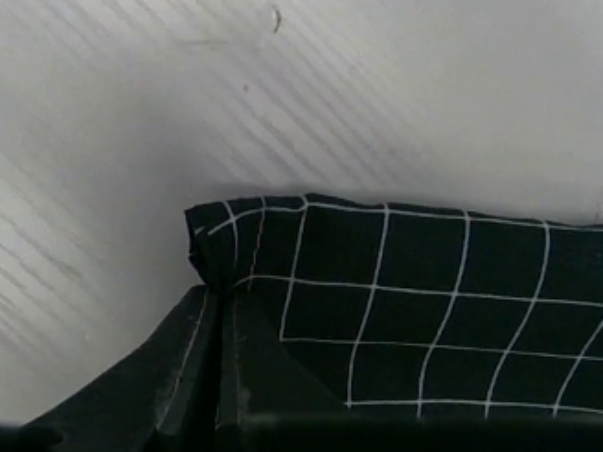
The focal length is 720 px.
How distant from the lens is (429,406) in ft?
0.546

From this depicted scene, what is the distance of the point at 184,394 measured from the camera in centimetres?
8.8

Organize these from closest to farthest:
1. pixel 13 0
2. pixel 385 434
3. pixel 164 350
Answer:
pixel 385 434, pixel 164 350, pixel 13 0

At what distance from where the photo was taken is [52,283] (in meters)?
0.150

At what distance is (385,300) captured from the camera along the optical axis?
0.160 metres

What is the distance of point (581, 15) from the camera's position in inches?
6.34

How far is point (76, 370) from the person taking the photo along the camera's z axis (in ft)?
0.506

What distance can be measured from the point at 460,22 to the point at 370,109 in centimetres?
2.7

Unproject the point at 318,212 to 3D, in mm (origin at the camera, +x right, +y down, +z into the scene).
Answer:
(3, -3, 154)

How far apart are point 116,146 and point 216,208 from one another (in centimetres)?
2.4

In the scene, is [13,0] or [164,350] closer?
[164,350]

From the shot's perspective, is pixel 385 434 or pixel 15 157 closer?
pixel 385 434

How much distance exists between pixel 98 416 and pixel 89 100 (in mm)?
84

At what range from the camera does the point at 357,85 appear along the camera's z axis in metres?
0.154

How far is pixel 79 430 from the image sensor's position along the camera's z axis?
74 mm

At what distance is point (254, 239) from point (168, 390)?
0.065 m

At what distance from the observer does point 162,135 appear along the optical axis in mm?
149

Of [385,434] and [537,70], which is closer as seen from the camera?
[385,434]

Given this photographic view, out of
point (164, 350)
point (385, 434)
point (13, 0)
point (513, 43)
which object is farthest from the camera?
point (513, 43)

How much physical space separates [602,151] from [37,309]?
0.130 m

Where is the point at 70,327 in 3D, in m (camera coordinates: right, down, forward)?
(-0.050, 0.022, 0.152)

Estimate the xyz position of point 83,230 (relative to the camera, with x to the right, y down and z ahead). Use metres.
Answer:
(-0.046, 0.001, 0.149)

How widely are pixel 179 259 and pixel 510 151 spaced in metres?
0.077
